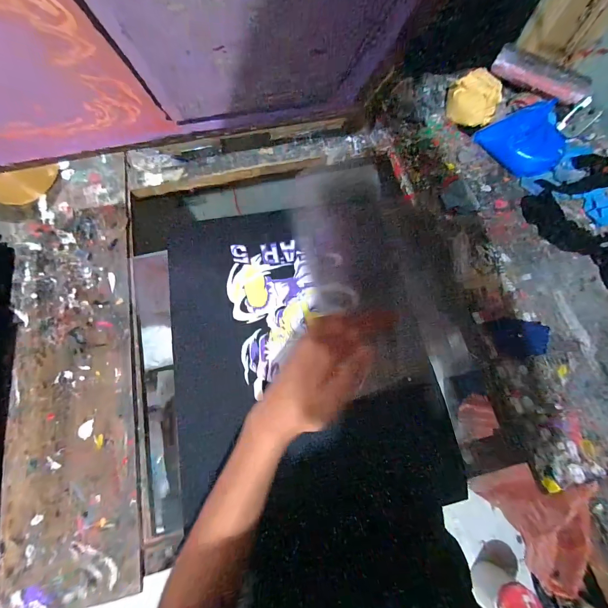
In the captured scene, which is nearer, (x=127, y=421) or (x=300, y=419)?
(x=300, y=419)

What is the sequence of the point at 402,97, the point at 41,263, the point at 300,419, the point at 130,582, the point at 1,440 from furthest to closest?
1. the point at 402,97
2. the point at 41,263
3. the point at 1,440
4. the point at 130,582
5. the point at 300,419

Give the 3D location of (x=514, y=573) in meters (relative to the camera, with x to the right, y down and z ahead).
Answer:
(0.547, 0.702, 0.815)

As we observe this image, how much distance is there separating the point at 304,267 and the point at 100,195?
368 mm

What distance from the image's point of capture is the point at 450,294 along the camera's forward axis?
49.0 centimetres

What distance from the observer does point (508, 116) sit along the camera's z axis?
56.5 centimetres

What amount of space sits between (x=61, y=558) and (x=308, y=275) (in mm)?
469

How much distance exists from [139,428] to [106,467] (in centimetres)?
5.6

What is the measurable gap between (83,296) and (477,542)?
1.130 m

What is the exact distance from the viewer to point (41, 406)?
0.421 metres

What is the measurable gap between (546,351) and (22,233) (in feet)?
2.710

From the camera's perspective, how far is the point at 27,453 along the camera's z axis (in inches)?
15.92

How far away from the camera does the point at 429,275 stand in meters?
0.501

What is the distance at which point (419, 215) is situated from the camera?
0.543 meters

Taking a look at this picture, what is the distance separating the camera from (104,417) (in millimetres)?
423

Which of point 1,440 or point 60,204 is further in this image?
point 60,204

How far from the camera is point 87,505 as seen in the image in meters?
0.389

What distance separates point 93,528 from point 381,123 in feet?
2.519

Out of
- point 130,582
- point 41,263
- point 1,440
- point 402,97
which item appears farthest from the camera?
point 402,97

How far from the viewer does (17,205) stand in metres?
0.520

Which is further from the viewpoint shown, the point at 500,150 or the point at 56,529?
the point at 500,150

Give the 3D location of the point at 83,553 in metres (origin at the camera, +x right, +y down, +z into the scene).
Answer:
(-0.261, 0.295, 0.371)

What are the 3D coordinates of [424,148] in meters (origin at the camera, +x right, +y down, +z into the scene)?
(0.225, -0.291, 0.584)
